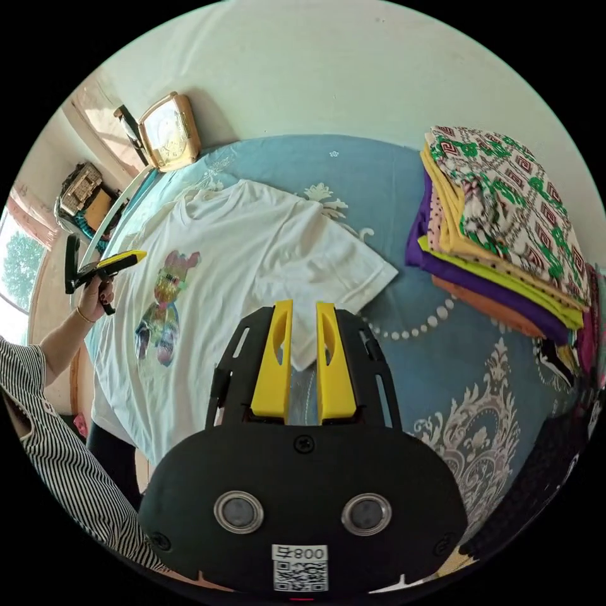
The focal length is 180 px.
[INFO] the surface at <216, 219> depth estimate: 34.7 cm
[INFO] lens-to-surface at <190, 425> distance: 22.6 cm
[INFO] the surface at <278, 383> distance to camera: 6.8 cm
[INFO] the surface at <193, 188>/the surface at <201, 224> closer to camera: The surface at <201, 224>
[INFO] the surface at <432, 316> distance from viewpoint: 21.8 cm
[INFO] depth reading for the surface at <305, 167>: 35.1 cm
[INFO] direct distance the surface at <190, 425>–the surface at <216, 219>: 42.6 cm
